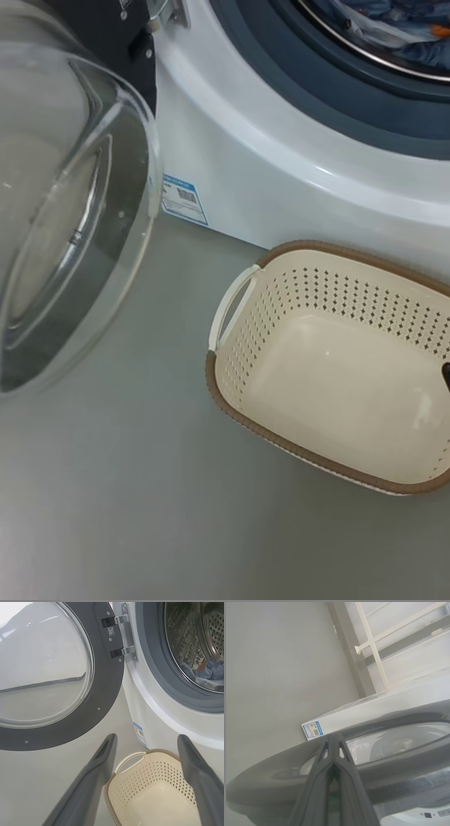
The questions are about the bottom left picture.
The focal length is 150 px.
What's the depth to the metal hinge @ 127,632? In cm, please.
43 centimeters
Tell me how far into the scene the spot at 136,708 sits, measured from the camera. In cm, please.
57 centimeters
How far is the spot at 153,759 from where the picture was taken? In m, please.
0.49 meters
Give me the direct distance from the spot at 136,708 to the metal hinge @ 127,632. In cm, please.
25 centimeters
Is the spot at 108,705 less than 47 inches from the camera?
yes
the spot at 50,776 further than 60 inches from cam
no
